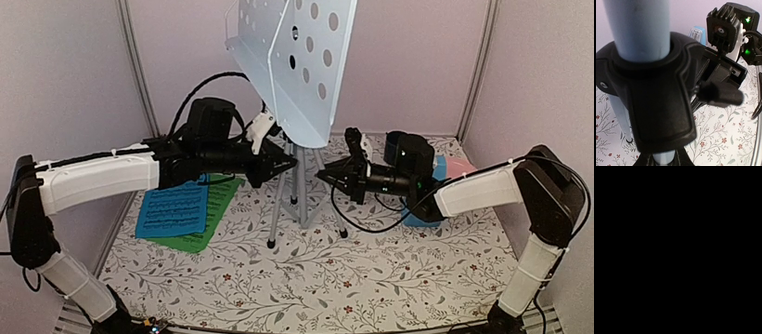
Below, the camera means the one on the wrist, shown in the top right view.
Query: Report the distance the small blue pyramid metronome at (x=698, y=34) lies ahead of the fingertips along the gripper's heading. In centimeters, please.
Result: 30.9
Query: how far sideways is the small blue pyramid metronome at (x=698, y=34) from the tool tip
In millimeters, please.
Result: 108 to the right
